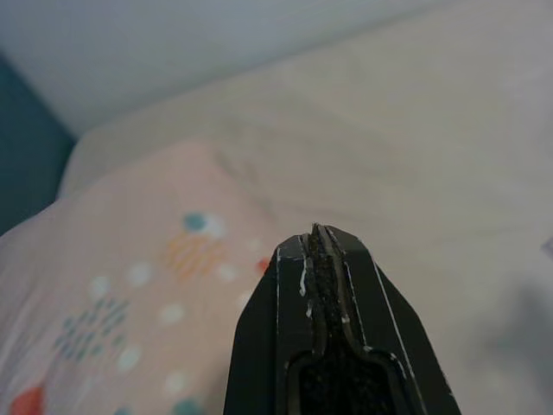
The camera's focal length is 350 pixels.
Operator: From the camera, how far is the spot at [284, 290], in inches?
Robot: 2.8 in from the camera.
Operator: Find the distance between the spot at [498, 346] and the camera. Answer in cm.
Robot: Maybe 35.8 cm.
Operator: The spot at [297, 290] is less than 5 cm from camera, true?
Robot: No.
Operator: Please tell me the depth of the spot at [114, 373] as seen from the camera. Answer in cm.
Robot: It's 24.8 cm away.
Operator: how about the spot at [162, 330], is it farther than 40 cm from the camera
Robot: No.
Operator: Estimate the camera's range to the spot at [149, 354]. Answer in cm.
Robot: Around 25.4 cm.
